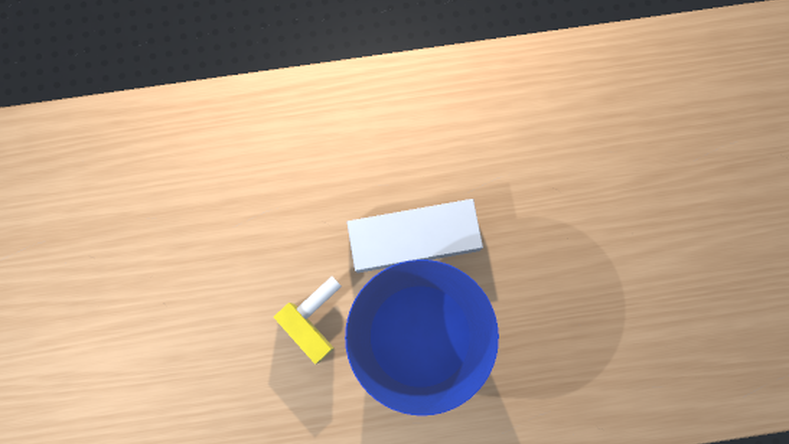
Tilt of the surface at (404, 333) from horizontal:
0 degrees
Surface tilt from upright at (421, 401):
11 degrees
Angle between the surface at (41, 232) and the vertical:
90 degrees
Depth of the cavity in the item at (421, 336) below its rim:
130 mm
